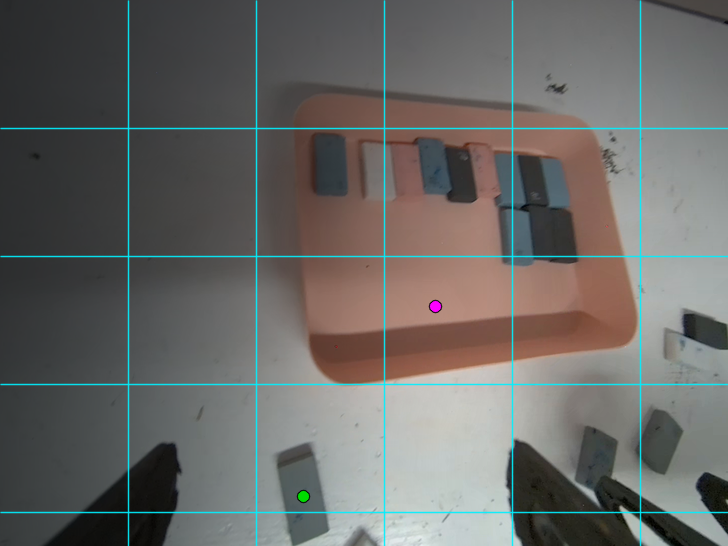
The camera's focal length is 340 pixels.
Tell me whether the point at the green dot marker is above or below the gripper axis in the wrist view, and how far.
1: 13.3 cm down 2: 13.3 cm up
1
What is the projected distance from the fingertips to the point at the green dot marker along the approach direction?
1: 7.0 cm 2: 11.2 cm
1
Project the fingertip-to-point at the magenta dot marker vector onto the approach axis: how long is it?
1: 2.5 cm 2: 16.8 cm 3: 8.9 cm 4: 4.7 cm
2
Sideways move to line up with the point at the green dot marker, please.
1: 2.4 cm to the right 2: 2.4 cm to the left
2
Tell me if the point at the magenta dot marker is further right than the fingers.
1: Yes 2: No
1
